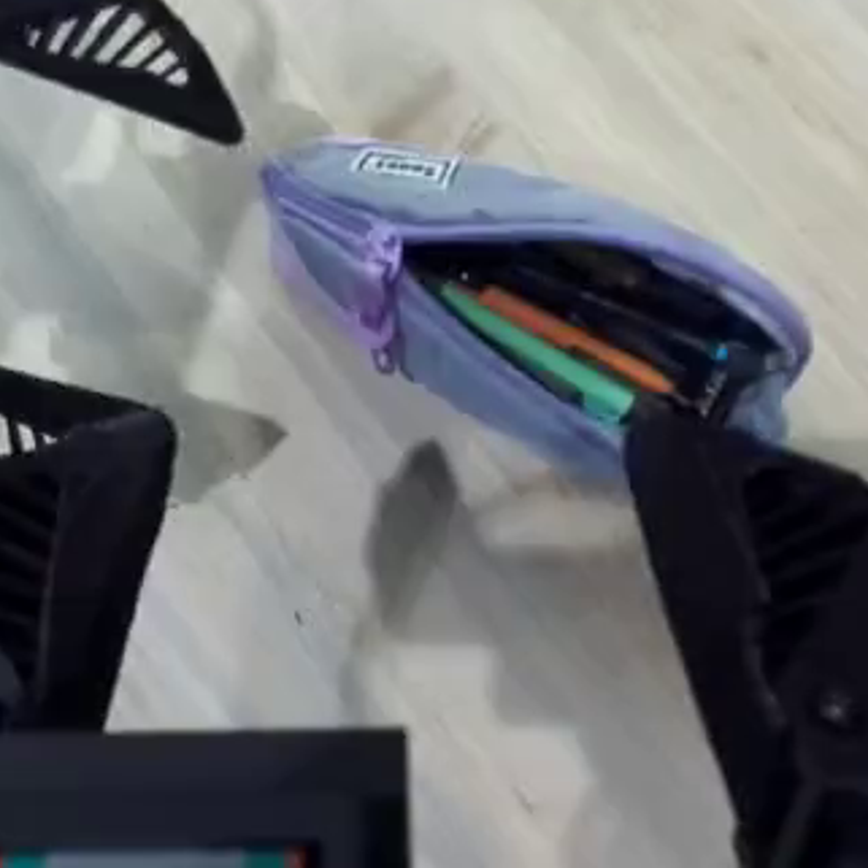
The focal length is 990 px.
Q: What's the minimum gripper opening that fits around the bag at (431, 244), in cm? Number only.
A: 8.4
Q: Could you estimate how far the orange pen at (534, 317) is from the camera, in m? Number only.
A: 0.383
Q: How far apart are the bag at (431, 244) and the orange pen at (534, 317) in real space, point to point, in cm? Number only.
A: 5.7
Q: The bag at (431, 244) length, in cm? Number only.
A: 21.4
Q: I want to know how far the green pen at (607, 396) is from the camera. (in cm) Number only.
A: 37.0
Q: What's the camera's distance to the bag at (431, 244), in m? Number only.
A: 0.351
